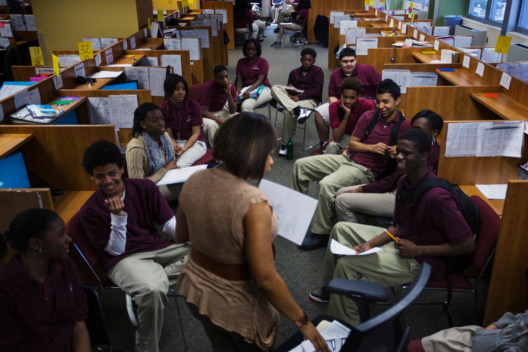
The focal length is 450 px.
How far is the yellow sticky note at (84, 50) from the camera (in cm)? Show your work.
Opposite edges: (83, 41), (86, 59)
Physical size ≈ 17.7 cm
Size in pixels = sqrt((86 - 83)^2 + (59 - 41)^2) = 18 px
Depth = focal length * physical size / size in pixels = 450 * 17.7 / 18 = 442.5 cm
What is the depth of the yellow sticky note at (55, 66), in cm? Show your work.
Opposite edges: (54, 54), (56, 76)
Physical size ≈ 17.5 cm
Size in pixels = sqrt((56 - 54)^2 + (76 - 54)^2) = 22 px
Depth = focal length * physical size / size in pixels = 450 * 17.5 / 22 = 358.0 cm
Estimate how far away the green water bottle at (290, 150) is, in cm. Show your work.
Opposite edges: (289, 140), (289, 160)
Physical size ≈ 20.4 cm
Size in pixels = 160 - 140 = 20 px
Depth = focal length * physical size / size in pixels = 450 * 20.4 / 20 = 459.0 cm
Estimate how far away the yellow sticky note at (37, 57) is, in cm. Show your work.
Opposite edges: (35, 46), (38, 66)
Physical size ≈ 18.2 cm
Size in pixels = sqrt((38 - 35)^2 + (66 - 46)^2) = 20 px
Depth = focal length * physical size / size in pixels = 450 * 18.2 / 20 = 409.5 cm
